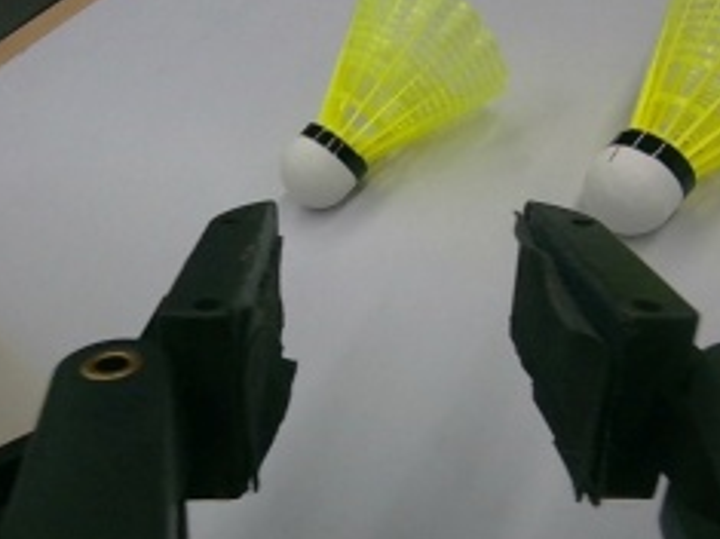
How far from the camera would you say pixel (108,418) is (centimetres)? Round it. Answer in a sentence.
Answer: Seen from the camera, pixel (108,418) lies at a depth of 7 centimetres.
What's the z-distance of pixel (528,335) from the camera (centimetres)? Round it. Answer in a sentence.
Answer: In camera coordinates, pixel (528,335) has a depth of 11 centimetres.
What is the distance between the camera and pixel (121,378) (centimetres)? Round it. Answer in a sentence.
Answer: From the lens, pixel (121,378) is about 7 centimetres away.
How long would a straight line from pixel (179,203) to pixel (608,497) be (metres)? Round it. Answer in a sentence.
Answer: The real-world distance between pixel (179,203) and pixel (608,497) is approximately 0.21 metres.
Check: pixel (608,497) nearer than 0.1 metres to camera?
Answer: yes
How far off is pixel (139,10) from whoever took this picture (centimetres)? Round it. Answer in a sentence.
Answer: Seen from the camera, pixel (139,10) lies at a depth of 41 centimetres.
